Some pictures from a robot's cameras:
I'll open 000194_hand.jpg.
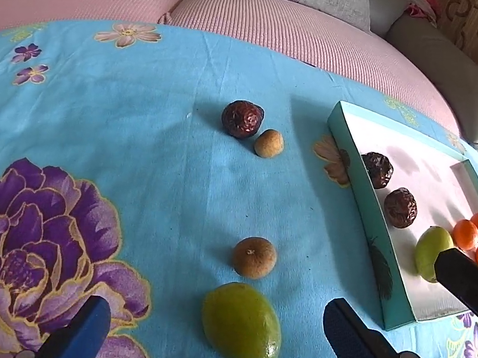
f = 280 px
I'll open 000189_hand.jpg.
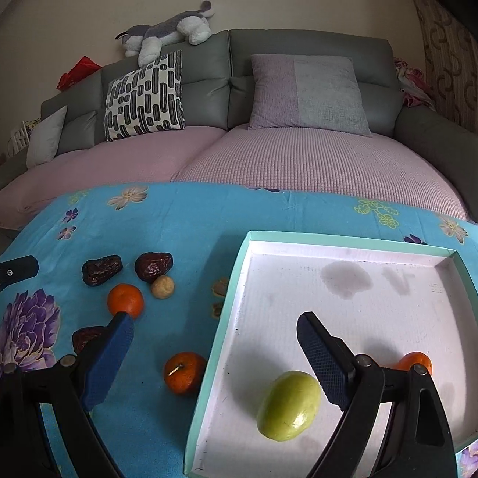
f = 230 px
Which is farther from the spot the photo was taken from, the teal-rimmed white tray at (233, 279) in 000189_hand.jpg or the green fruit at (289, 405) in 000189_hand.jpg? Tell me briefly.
The teal-rimmed white tray lies farther out.

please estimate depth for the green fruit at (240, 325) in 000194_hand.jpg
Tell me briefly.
Looks like 5.0 inches.

